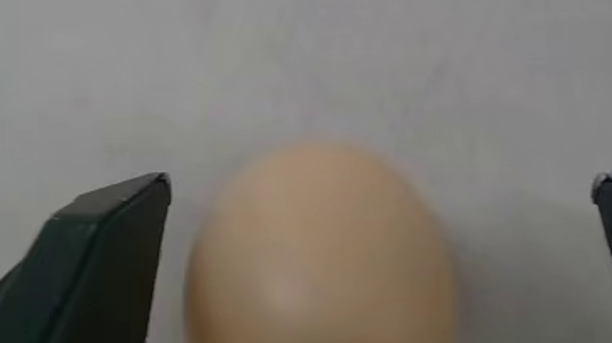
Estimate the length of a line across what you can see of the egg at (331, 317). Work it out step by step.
Actual span ≈ 3.7 cm
Endpoints: (185, 317), (455, 317)
Apparent span = 455 − 185 = 270 px
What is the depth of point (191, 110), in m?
0.134
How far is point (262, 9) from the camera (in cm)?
14.5
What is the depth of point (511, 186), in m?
0.128
